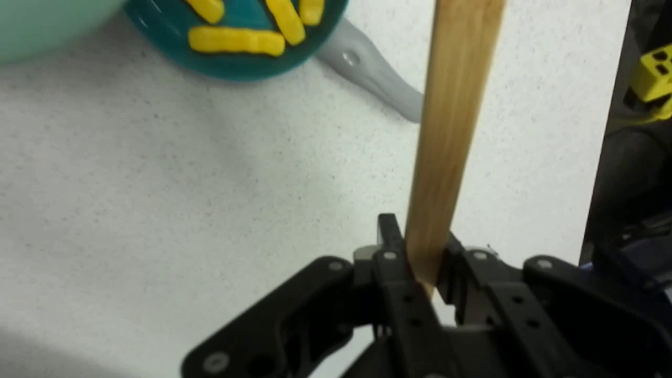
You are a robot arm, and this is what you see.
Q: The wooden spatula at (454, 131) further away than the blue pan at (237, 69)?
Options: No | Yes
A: No
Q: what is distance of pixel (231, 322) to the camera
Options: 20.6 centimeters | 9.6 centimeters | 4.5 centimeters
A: 9.6 centimeters
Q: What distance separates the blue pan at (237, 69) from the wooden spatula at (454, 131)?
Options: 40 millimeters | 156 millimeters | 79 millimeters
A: 156 millimeters
